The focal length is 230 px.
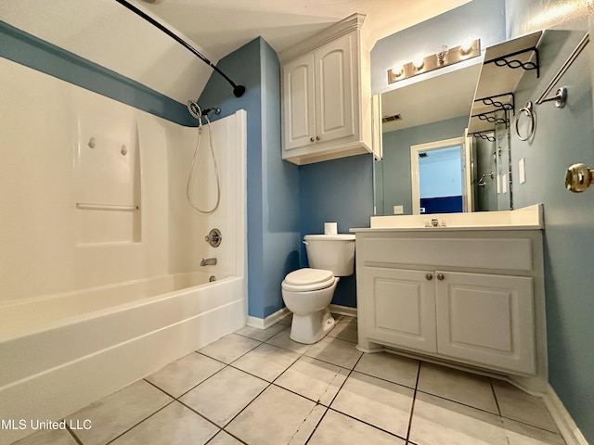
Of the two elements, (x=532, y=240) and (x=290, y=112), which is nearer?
(x=532, y=240)

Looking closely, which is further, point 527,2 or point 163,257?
point 163,257

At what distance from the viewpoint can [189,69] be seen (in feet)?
6.75

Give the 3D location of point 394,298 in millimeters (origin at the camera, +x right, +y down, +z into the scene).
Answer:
(556, 435, 1294)

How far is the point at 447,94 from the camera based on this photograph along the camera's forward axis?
1.62m

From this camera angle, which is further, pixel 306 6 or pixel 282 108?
pixel 282 108

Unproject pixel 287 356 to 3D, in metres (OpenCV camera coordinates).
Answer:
(-0.06, 0.81, 1.38)

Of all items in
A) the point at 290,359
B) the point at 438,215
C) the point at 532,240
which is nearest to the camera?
the point at 532,240

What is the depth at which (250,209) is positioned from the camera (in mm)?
1863

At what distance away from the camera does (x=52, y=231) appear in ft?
4.78

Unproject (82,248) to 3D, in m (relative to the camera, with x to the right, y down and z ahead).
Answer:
(-1.49, 0.18, 1.58)

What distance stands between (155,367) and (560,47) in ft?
7.65

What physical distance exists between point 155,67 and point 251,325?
2.29 meters

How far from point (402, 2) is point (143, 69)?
2.04 meters

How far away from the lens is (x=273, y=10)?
162 centimetres

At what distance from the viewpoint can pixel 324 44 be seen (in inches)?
72.3

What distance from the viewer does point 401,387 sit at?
109 centimetres

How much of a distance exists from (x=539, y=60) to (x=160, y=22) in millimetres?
2373

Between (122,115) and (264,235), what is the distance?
1.48m

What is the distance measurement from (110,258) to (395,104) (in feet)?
8.19

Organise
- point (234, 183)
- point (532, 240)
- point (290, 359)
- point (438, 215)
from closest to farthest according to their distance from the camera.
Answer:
point (532, 240)
point (290, 359)
point (438, 215)
point (234, 183)

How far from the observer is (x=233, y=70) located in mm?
2023

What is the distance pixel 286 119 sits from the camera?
6.59 ft
